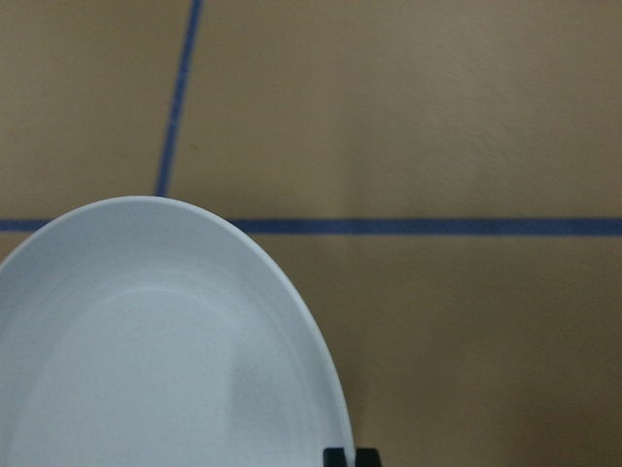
How far are point (601, 158) and point (372, 110) from each other?
1) 0.245 m 2) 0.133 m

2)

Distance of point (372, 110) from the lens?
1) 1.264 m 2) 0.290 m 3) 0.605 m

2)

What's the camera's distance to point (484, 83)?
1) 0.390 m 2) 0.276 m

2)

Give the 3D distance separating point (551, 236) and point (484, 83).
1) 0.103 m 2) 0.050 m 3) 0.212 m

1)

